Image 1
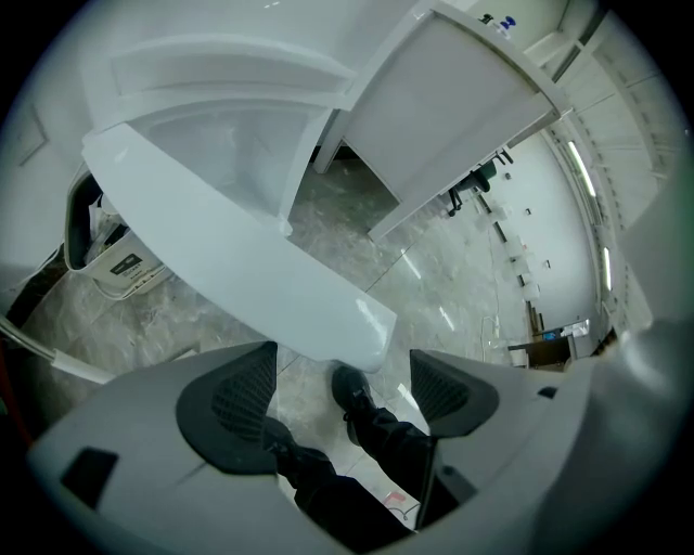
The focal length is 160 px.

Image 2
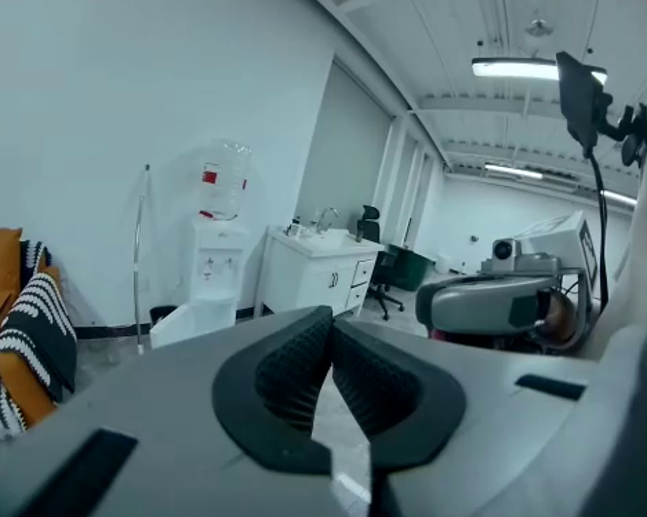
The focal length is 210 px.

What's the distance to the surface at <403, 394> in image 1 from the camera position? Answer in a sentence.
The depth of the surface at <403, 394> in image 1 is 0.52 meters.

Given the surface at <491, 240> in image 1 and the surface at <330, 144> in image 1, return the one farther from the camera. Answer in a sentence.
When the surface at <491, 240> in image 1 and the surface at <330, 144> in image 1 are compared by camera distance, the farther is the surface at <491, 240> in image 1.

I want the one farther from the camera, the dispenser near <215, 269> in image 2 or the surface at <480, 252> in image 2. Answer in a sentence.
Depth comparison of the dispenser near <215, 269> in image 2 and the surface at <480, 252> in image 2: the farther is the surface at <480, 252> in image 2.

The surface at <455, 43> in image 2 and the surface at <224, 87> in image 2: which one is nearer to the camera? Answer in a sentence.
Of the two, the surface at <455, 43> in image 2 and the surface at <224, 87> in image 2, the one nearest the camera is the surface at <224, 87> in image 2.

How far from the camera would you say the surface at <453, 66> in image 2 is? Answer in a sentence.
In camera coordinates, the surface at <453, 66> in image 2 has a depth of 1.49 meters.

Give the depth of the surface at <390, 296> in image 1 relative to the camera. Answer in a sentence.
The picture puts the surface at <390, 296> in image 1 at a depth of 0.65 meters.

